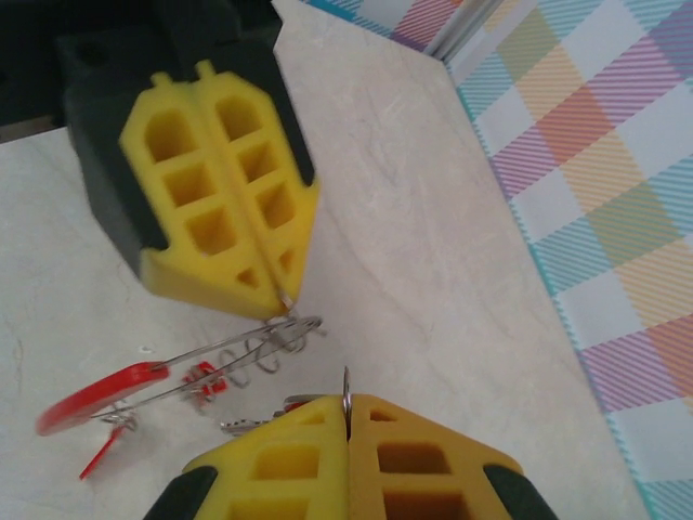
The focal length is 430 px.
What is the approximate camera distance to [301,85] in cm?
53.4

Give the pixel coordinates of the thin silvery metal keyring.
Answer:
(260, 345)

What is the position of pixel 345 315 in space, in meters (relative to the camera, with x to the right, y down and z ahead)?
(0.004, 0.051, 0.404)

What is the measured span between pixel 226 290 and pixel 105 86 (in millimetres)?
53

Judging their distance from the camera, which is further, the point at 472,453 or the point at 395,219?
the point at 395,219

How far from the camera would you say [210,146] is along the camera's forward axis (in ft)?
0.334

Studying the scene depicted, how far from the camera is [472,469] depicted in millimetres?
62

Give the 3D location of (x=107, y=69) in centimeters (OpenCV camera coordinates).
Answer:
(-5.3, -4.3, 9.5)

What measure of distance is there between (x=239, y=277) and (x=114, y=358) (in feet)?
0.735

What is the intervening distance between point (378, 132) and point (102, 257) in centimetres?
38.8

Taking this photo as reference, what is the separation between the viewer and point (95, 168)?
9.2 cm

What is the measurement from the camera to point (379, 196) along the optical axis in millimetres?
514

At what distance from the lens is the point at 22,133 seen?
118 millimetres

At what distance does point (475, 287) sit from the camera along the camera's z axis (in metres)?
0.531

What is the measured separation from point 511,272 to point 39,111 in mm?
576

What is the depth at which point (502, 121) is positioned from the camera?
73.4cm

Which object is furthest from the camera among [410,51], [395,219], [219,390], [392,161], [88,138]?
[410,51]

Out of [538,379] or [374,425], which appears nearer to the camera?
[374,425]
